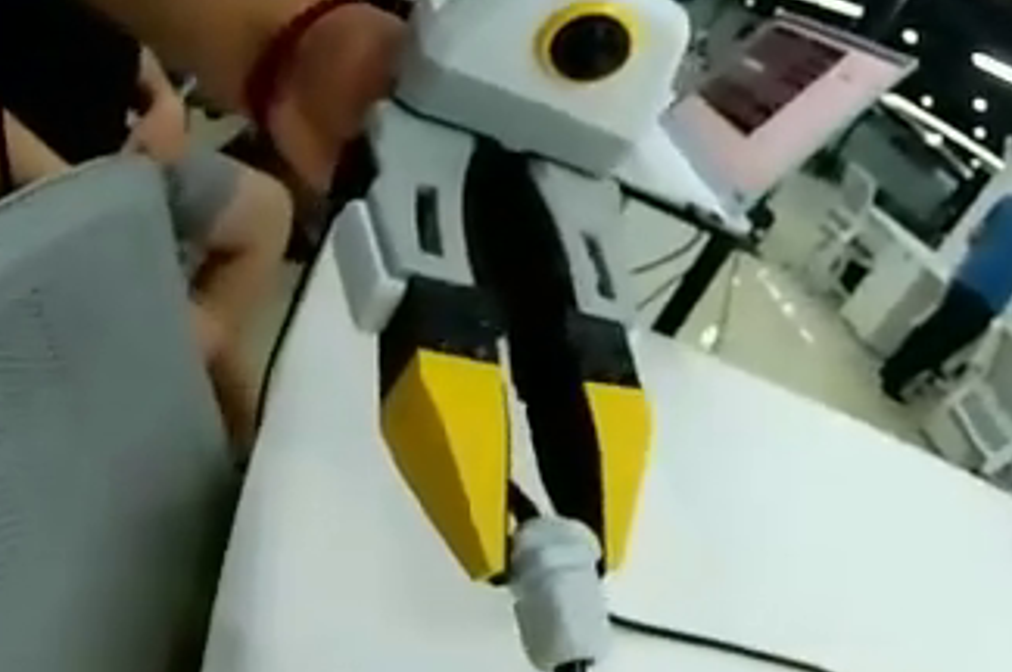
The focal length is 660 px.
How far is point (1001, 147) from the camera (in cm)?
450.7
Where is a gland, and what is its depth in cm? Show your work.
Pixel: (555, 564)
Edge pixels: (542, 515), (569, 665)
Size in pixels = sqrt((569 - 542)^2 + (665 - 515)^2) = 152 px
Actual size ≈ 3.2 cm
Distance from the camera = focal length * actual size / size in pixels = 660 * 3.2 / 152 = 13.9 cm
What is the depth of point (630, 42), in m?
0.162
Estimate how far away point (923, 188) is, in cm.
489.1
